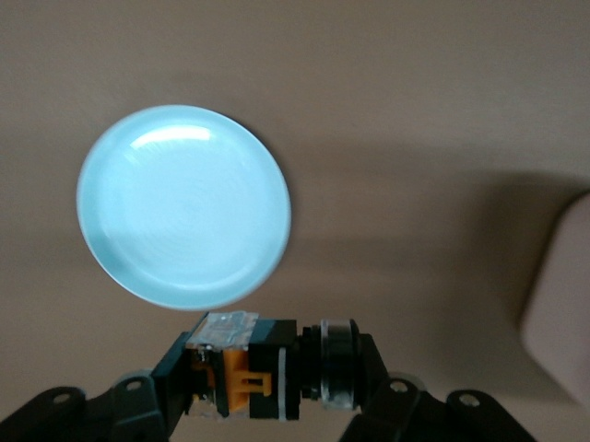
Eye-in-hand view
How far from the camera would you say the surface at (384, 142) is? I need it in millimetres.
333 mm
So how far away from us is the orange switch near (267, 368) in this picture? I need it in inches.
5.1 in
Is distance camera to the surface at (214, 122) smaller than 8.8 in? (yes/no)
No
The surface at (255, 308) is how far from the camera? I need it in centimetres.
36.7 cm
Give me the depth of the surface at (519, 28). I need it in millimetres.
314 mm
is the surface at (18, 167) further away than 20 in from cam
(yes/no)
No
